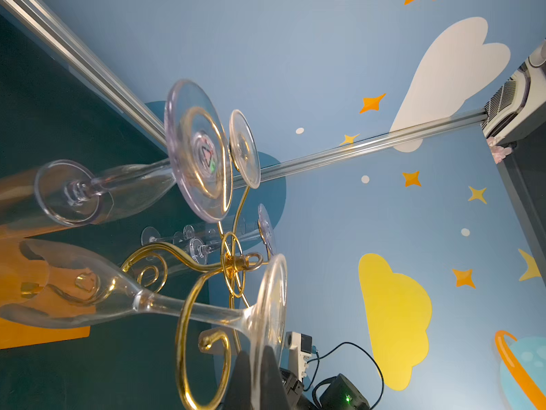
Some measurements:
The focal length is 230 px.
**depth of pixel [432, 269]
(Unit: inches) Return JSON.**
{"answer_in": 26.6}

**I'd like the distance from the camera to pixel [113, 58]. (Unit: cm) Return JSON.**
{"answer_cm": 41.2}

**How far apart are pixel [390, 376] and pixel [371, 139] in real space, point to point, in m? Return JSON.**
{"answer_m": 0.641}

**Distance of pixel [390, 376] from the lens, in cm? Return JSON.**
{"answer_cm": 63.3}

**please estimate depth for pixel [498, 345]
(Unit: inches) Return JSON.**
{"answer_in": 24.0}

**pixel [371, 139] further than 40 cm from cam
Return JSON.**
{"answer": true}

